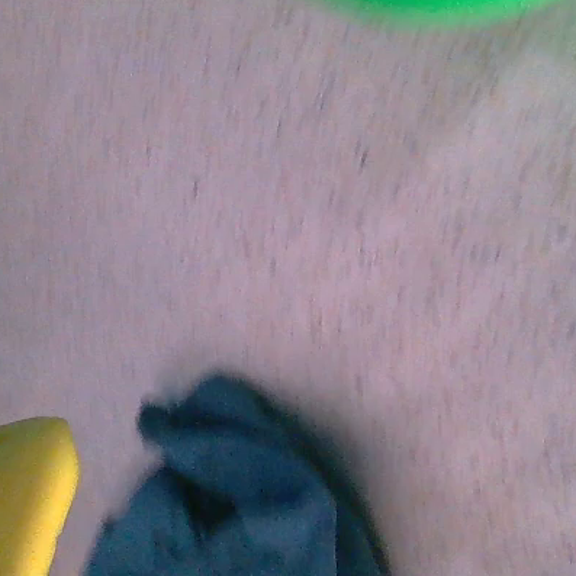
Input: Robot self-check: advance 27 cm in gripper direction; still short of the blue cloth seen at (247,496)? Yes or no?
Output: no
Input: Sideways move to line up with the blue cloth seen at (247,496), please. [centimetres]
Output: 4.5 to the left
Input: How far is the blue cloth seen at (247,496) displaced vertically from the end effector's aim, in the end effector frame? [centimetres]
Output: 15.2 down
